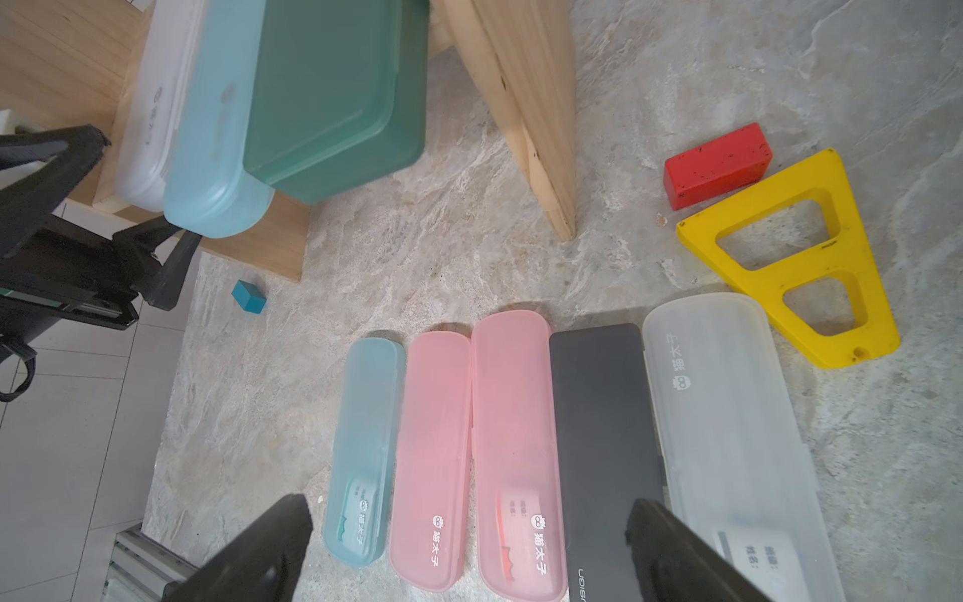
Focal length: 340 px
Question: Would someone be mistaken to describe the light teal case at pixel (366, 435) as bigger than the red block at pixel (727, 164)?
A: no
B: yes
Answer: A

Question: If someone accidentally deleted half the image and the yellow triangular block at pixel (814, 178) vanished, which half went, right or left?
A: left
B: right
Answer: B

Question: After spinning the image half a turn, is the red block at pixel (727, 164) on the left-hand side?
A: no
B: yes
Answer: B

